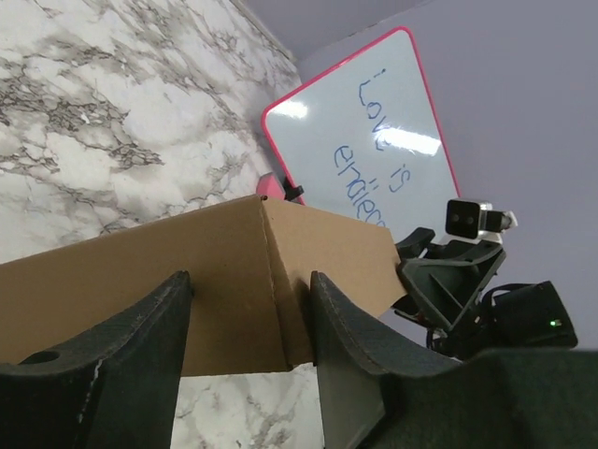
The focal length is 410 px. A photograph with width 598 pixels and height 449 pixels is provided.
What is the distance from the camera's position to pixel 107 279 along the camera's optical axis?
0.544 feet

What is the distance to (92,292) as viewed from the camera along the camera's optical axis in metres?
0.17

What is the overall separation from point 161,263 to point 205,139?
34.4 centimetres

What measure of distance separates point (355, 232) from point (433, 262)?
14.0 cm

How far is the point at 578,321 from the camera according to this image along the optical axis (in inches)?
30.49

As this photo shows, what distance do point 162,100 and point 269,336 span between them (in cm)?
34.8

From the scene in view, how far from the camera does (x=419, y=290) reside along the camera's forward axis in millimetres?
357

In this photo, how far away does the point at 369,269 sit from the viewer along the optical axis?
261 mm

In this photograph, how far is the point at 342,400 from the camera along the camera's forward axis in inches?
3.28

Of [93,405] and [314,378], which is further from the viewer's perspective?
[314,378]

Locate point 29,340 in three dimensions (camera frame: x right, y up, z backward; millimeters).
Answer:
(-129, -56, -182)

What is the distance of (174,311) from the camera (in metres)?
0.12

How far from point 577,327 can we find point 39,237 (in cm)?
87.5

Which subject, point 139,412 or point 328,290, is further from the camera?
point 328,290

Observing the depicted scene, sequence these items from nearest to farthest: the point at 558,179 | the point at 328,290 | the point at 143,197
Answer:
the point at 328,290 → the point at 143,197 → the point at 558,179

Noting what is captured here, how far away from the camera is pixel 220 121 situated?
52.2 cm

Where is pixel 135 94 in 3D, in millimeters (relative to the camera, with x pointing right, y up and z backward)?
(-157, 124, -375)

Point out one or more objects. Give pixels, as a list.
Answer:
- box [148, 281]
